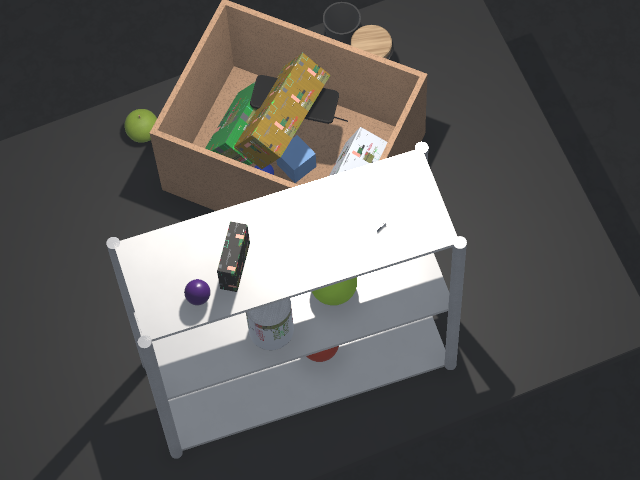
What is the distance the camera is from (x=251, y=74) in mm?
3772

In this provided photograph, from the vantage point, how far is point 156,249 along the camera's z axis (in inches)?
120.69

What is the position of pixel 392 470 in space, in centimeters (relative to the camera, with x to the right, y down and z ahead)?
(15.2, 48.3, 417.2)

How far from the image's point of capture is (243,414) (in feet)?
11.392

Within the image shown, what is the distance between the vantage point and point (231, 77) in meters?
3.770

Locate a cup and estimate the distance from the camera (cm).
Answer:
(341, 21), 376.1 cm

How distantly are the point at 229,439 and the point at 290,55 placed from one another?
717mm

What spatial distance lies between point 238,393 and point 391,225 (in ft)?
1.868

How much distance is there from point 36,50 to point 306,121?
1.135m

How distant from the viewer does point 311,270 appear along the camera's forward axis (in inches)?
119.78

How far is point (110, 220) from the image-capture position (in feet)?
11.980

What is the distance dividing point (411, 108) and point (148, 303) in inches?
27.81

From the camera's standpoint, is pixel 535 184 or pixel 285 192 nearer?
pixel 285 192

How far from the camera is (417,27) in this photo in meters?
3.809

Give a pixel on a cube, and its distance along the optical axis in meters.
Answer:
[297, 159], 3.632 meters

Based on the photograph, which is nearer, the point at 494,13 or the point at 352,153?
the point at 352,153

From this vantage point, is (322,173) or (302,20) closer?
(322,173)

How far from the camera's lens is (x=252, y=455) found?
3448mm

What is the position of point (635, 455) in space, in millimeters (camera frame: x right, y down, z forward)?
(661, 452, 4170)
